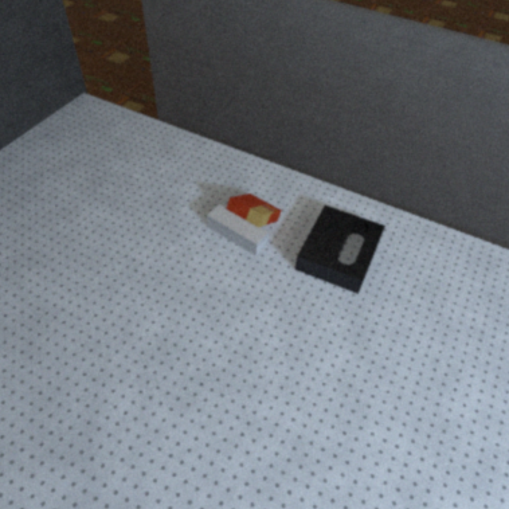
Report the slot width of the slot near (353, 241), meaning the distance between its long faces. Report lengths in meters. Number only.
0.03
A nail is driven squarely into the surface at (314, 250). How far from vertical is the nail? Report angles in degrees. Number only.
0
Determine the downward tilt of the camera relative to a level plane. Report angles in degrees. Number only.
50
